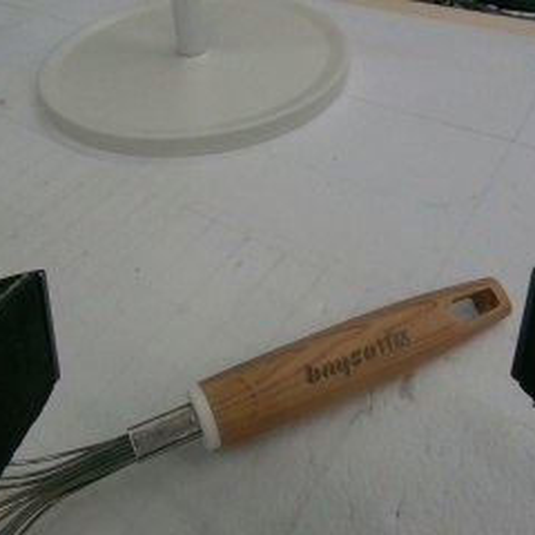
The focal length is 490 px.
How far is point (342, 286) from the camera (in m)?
0.194
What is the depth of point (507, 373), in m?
0.162
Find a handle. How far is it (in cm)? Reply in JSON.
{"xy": [331, 364], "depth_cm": 15.3}
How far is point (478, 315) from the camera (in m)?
0.177
